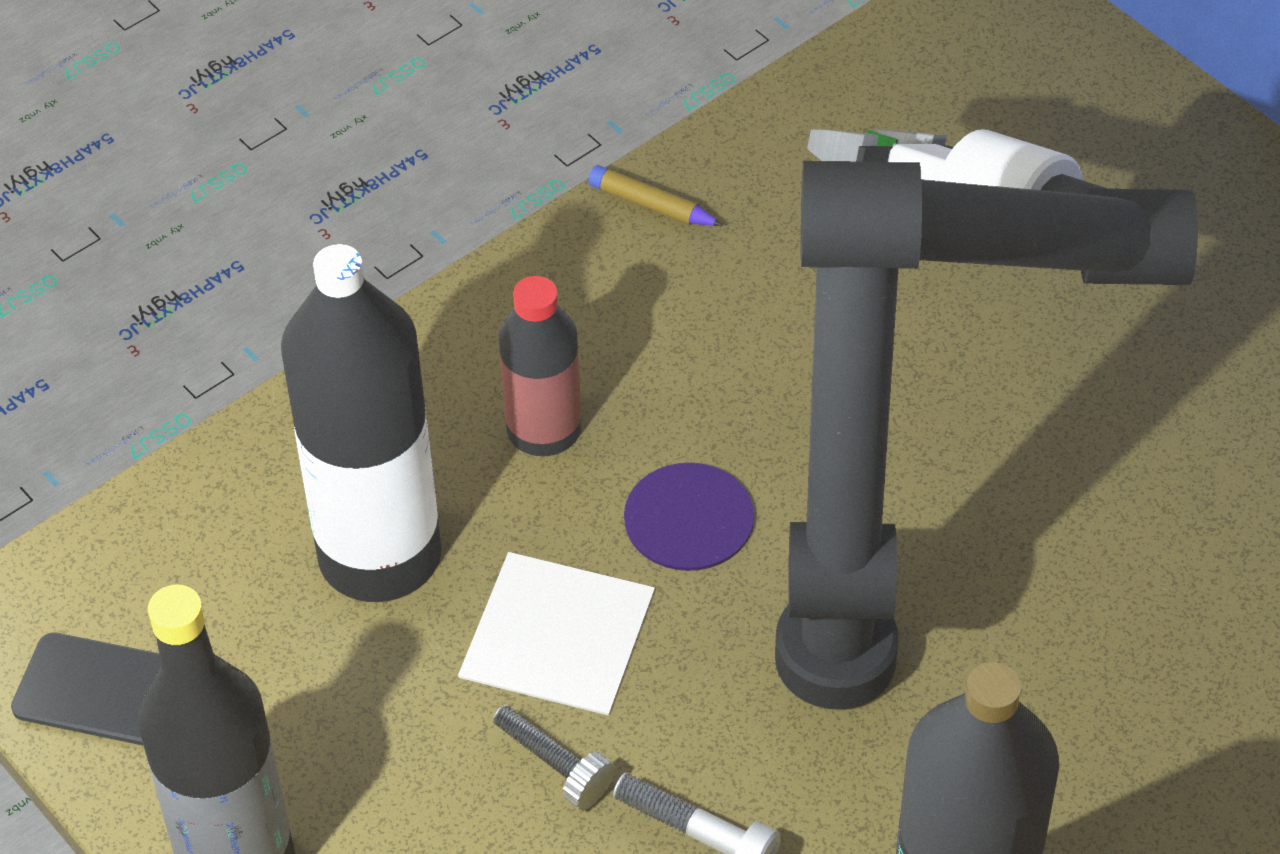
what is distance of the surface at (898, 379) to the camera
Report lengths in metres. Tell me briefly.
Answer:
I'd estimate 2.18 metres.
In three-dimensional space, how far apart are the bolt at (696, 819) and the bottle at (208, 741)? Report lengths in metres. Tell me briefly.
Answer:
They're about 0.34 metres apart.
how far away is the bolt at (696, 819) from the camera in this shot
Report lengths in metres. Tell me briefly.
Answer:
Its depth is about 1.92 metres.
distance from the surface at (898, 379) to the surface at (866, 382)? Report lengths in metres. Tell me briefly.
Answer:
About 0.38 metres apart.
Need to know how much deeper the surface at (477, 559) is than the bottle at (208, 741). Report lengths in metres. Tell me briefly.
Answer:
Around 0.33 metres deeper.
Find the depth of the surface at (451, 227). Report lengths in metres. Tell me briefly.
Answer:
About 3.09 metres.
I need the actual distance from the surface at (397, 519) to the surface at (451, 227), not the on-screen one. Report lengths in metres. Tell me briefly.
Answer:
About 1.13 metres, straight-line.
